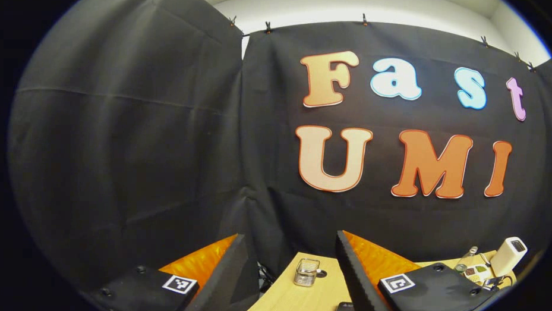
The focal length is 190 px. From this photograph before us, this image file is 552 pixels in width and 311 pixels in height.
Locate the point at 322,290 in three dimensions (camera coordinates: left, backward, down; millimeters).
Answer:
(-158, -520, 570)

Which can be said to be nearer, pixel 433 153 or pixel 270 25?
pixel 433 153

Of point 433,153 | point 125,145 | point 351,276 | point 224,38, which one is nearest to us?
point 351,276

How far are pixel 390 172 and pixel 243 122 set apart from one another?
28.57 inches

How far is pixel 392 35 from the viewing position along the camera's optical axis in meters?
0.61

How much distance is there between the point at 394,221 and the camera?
2.135 feet

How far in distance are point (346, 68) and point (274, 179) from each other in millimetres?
697

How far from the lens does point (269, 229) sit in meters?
0.95

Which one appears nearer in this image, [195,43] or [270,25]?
[195,43]

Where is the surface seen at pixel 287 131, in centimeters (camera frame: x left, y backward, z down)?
(-5.2, -87.7, -12.6)

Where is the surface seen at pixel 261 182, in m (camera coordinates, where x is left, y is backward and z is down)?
(0.076, -0.947, 0.157)

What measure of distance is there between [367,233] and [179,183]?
0.79 metres

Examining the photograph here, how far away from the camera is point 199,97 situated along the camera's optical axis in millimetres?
665

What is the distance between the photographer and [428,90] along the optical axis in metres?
0.57

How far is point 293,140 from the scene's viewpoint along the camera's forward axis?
0.87 metres

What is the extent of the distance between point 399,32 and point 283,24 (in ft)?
2.16

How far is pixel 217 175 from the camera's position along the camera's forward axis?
773mm

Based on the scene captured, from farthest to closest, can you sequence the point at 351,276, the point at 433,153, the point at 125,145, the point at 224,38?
the point at 224,38 > the point at 433,153 > the point at 125,145 > the point at 351,276

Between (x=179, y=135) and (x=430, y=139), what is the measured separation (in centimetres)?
95.1

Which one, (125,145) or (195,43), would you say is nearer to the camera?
(125,145)

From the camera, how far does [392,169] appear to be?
2.167 feet

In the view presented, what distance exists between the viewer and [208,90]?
0.70 metres

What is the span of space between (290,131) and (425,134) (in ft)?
1.98
